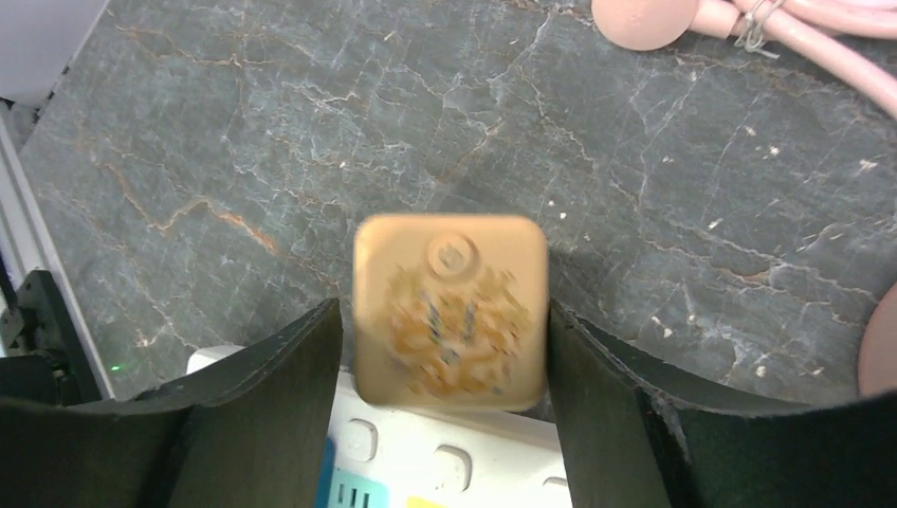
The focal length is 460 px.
Input: In pixel coordinates with the origin at the top-left and y increasing downward, which has the smaller y value: the white power strip or the tan cube plug?
Output: the tan cube plug
Input: Scanning the photo from top to bottom, which of the white power strip or the tan cube plug would you reach first?
Output: the tan cube plug
Input: Suppose the tan cube plug gets towed away from the pink round socket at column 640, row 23. Which side of the tan cube plug is at the front, right or left?
Output: left
Input: If the pink round socket were slid sideways to the farther side edge of the photo, which edge would it reach, right or left?
Output: left
